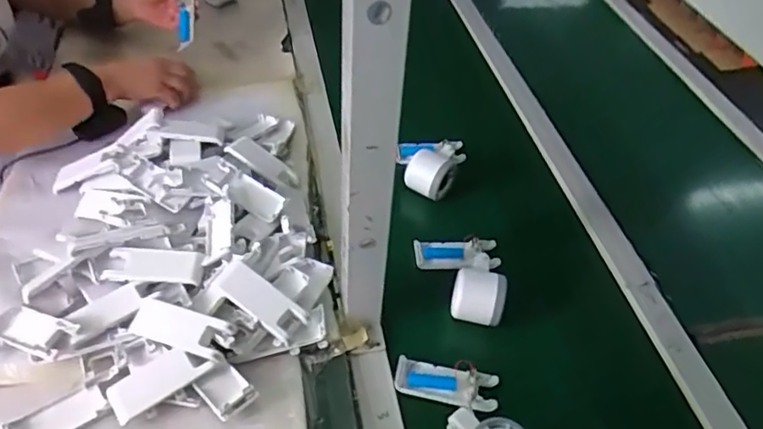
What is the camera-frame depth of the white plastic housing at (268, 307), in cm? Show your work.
Edges: (228, 263), (305, 324)
True size parallel to the image plane ≈ 10.0 cm
Apparent size = sqrt((305 - 228)^2 + (324 - 263)^2) = 98 px
Focal length ≈ 560 px
Distance from the camera = focal length * true size / apparent size = 560 * 10.0 / 98 = 57.1 cm
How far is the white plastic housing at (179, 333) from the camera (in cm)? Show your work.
Edges: (129, 325), (223, 356)
True size parallel to the image plane ≈ 9.8 cm
Apparent size = sqrt((223 - 129)^2 + (356 - 325)^2) = 99 px
Distance from the camera = focal length * true size / apparent size = 560 * 9.8 / 99 = 55.4 cm
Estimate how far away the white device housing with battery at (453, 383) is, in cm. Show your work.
Edges: (394, 378), (498, 402)
True size parallel to the image plane ≈ 11.0 cm
Apparent size = sqrt((498 - 394)^2 + (402 - 378)^2) = 107 px
Distance from the camera = focal length * true size / apparent size = 560 * 11.0 / 107 = 57.6 cm
